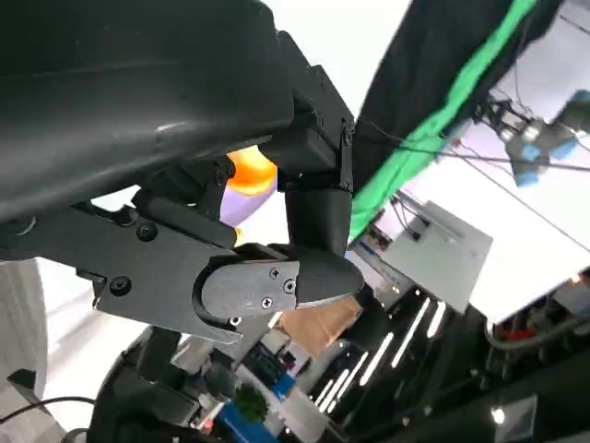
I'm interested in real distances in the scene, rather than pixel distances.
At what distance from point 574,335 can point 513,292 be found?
200.7 cm

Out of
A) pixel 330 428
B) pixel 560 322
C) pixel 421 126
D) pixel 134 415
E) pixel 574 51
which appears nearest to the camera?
pixel 134 415

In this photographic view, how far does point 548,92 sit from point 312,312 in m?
1.560

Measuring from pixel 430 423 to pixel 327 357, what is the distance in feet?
8.702

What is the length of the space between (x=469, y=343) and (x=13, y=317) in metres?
4.816

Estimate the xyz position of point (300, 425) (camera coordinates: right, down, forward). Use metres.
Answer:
(0.001, 3.258, 5.795)

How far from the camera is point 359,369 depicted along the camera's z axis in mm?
5893

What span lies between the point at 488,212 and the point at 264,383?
209.85 inches

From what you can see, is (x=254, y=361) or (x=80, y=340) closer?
(x=80, y=340)

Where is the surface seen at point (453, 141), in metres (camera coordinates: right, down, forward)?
(0.635, -0.338, 1.502)

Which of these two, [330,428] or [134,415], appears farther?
[330,428]

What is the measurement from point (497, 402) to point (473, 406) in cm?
24.9

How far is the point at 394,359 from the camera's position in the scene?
546.3 centimetres

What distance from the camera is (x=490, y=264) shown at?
2.183 m

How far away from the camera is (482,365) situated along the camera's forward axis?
4.191 metres

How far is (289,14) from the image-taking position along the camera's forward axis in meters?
0.299

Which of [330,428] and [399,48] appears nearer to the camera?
[399,48]

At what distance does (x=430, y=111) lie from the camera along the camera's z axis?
2.622 ft

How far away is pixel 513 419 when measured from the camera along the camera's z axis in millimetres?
3248

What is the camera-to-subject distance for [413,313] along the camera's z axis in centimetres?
595.9

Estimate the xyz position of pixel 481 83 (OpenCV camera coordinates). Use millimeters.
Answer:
(507, -390, 1004)

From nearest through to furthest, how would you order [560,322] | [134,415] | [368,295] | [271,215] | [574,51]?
[134,415]
[271,215]
[574,51]
[368,295]
[560,322]

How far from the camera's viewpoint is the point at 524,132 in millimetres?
1080
